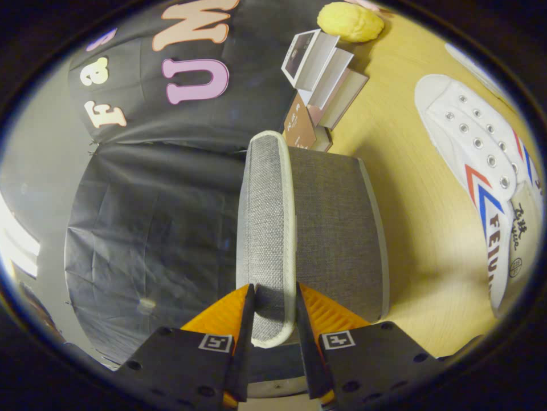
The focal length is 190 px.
From the lens, point [139, 215] is about 81.7 cm away.
The vector from point [377, 116] to point [195, 124] has a length of 92.1 cm.
The camera sees point [377, 116] at a depth of 23.6 cm.
Point [348, 252] and point [127, 171] differ in depth, and the closer of them is point [348, 252].
The depth of point [229, 105] is 76.0 cm.
Looking through the camera, point [195, 124] is about 86.1 cm away.
The camera sees point [276, 206] at a depth of 15.3 cm.
The real-world distance between point [348, 252] and point [127, 171] is approximately 126.2 cm.
